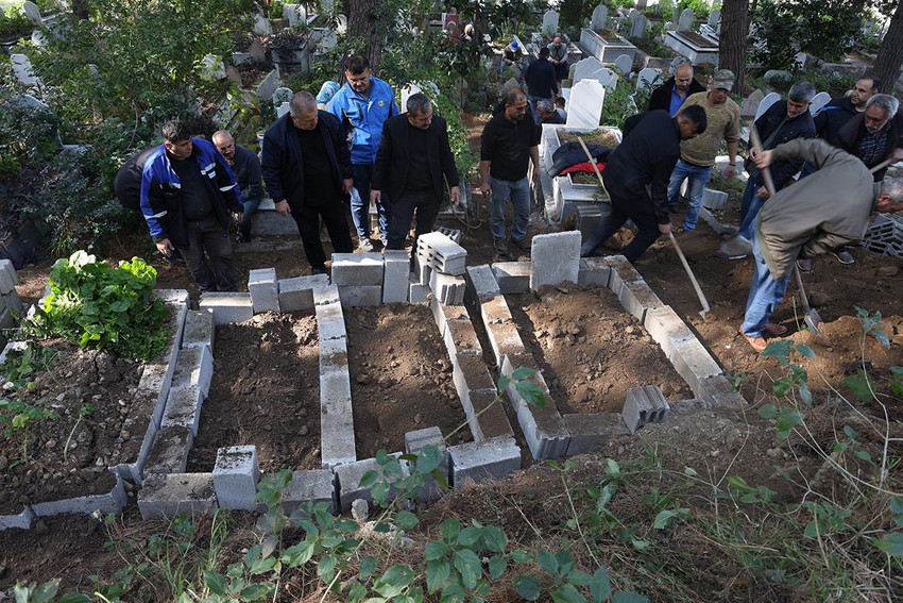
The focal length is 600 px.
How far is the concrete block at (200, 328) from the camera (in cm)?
471.9
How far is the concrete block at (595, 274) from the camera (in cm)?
564.5
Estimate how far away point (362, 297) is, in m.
5.33
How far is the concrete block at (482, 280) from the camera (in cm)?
527.0
